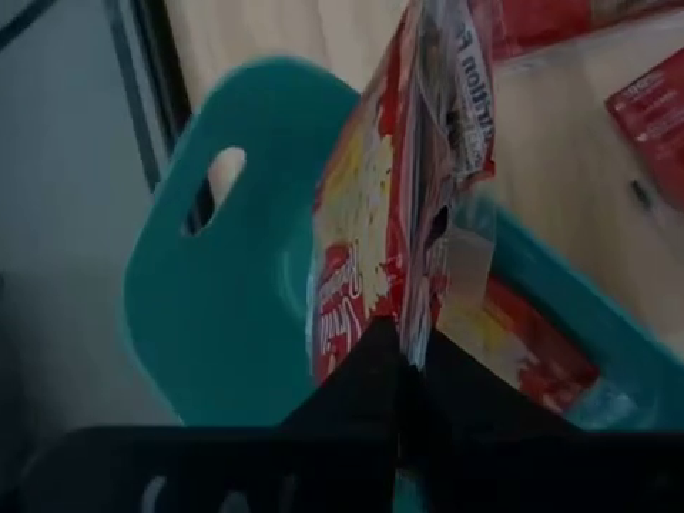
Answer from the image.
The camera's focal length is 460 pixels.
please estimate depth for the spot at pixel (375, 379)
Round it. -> 7cm
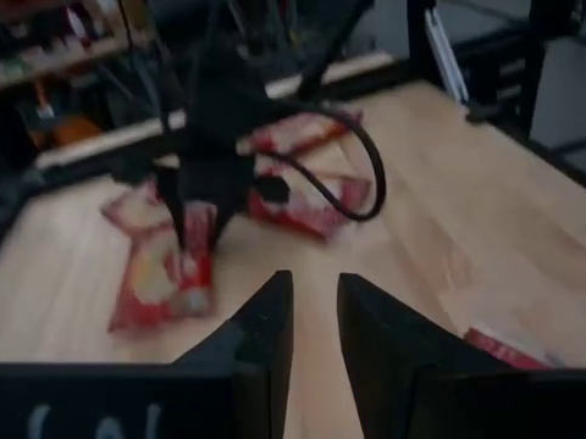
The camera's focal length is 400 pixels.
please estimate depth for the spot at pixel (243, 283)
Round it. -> 40cm
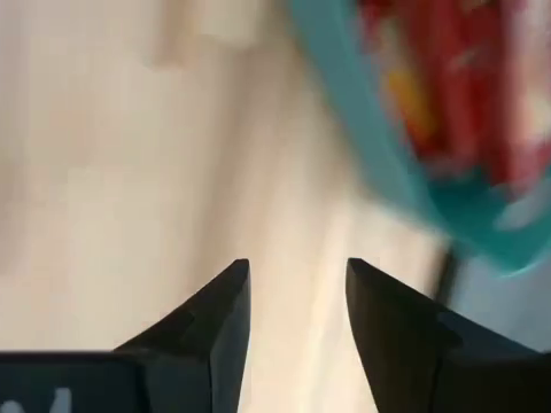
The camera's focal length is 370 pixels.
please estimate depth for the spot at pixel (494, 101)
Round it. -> 24cm
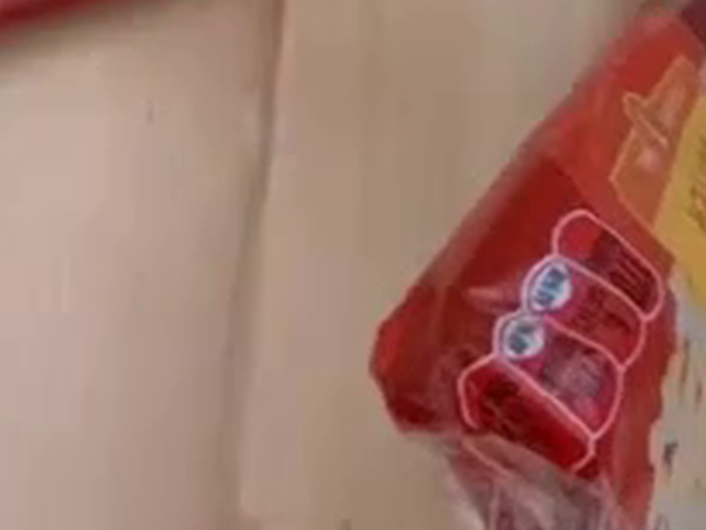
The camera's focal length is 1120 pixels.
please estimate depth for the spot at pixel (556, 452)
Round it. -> 11cm
